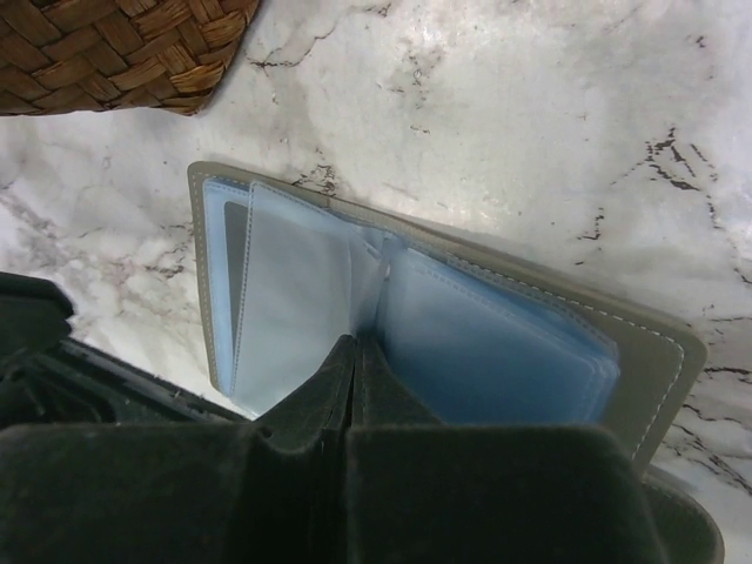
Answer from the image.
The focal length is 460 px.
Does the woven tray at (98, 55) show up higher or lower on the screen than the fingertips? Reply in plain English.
The woven tray at (98, 55) is higher in the photo.
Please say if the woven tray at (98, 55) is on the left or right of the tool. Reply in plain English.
I'm going with left.
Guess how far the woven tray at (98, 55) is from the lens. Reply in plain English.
About 10 cm from the camera.
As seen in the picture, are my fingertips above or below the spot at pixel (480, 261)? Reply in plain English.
In the picture, the fingertips are below the spot at pixel (480, 261).
